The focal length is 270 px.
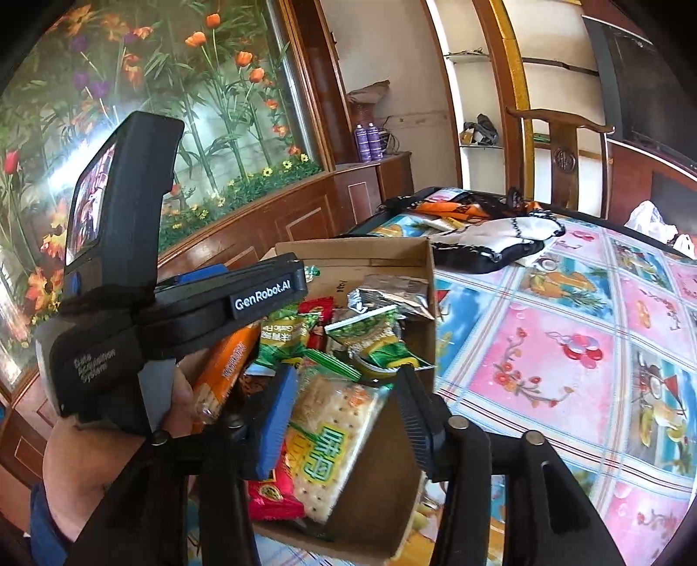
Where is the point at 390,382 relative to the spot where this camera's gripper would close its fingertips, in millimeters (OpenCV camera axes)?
(27, 12, 25)

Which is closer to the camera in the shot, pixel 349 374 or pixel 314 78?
pixel 349 374

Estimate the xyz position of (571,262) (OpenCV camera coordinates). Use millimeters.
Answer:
(314, -53, 267)

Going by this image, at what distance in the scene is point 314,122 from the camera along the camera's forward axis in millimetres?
1110

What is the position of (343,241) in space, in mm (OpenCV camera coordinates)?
(-1, -73, 324)

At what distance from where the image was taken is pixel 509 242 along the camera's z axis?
28.2 centimetres

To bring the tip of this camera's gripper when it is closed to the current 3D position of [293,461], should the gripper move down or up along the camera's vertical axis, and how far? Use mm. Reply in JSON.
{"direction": "down", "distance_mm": 57}

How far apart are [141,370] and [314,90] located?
56.76 inches

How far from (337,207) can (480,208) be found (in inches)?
41.90

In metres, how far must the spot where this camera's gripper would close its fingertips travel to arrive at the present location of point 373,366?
0.03

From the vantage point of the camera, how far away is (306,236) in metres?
1.26

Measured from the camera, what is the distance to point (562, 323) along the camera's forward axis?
198mm

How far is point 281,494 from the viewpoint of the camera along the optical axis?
0.362 ft

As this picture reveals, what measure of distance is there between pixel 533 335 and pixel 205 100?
4.088 feet

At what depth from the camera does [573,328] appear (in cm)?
18.8

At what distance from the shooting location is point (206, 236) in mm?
873

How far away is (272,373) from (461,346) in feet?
0.52

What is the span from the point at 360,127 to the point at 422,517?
155.6 centimetres

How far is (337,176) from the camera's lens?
1.28m

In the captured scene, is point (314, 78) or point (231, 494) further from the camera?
point (314, 78)

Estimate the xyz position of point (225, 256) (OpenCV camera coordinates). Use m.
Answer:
(-0.460, -0.172, 0.957)

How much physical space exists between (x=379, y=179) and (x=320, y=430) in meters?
1.43

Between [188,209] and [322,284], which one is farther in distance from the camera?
[188,209]

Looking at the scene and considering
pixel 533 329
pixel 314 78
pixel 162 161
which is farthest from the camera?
pixel 314 78

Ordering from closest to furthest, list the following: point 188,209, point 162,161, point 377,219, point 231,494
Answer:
point 231,494 < point 162,161 < point 377,219 < point 188,209

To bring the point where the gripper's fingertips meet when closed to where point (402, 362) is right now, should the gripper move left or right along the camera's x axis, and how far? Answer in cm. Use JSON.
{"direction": "right", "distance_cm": 3.5}

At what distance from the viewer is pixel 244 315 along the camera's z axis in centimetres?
9.7
